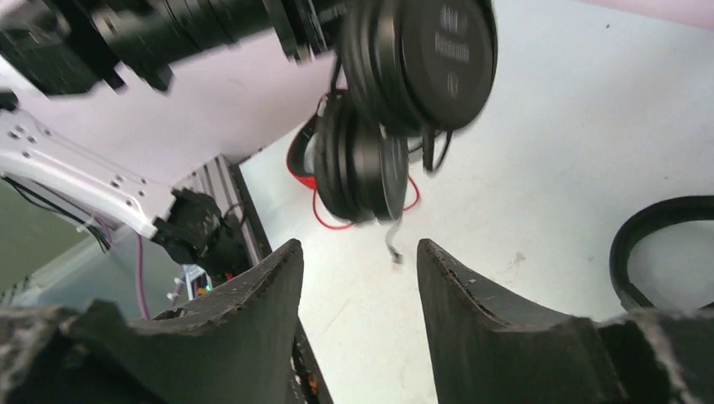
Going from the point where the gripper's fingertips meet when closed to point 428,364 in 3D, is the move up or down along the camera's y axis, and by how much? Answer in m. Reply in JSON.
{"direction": "down", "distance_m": 0.155}

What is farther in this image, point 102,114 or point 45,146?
point 102,114

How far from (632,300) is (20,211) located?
3.352 feet

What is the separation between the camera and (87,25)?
0.766ft

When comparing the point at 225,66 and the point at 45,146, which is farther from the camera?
the point at 225,66

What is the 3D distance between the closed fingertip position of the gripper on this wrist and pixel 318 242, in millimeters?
402

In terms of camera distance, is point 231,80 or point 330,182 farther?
point 231,80

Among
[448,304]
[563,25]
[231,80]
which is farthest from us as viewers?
[231,80]

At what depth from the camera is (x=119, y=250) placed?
72.9 centimetres

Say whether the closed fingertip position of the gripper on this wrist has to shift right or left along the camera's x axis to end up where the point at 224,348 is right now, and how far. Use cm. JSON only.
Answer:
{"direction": "left", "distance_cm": 2.4}

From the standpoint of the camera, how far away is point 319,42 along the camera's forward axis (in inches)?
9.47

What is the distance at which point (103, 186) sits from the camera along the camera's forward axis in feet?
1.402

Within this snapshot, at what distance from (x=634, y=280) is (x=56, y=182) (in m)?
0.631

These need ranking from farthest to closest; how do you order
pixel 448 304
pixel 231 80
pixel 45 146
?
1. pixel 231 80
2. pixel 45 146
3. pixel 448 304

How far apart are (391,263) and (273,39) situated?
50.4 cm

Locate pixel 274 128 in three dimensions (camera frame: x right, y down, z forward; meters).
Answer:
(-0.194, -0.167, 0.819)

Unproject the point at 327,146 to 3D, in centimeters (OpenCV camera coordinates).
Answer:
(-1.4, -2.5, 16.0)

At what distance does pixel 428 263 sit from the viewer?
12.3 cm

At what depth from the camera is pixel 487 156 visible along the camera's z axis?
1.718 ft

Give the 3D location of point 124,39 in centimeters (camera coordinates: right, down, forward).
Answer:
(-14.7, -10.2, 22.4)

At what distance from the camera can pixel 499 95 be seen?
588 mm

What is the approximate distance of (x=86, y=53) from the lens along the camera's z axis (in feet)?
0.775

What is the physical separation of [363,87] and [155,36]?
0.173 metres

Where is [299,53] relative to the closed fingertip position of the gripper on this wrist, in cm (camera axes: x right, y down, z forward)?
(-3.8, -11.2, 7.9)

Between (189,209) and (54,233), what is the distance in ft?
1.737

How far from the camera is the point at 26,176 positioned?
1.308 ft
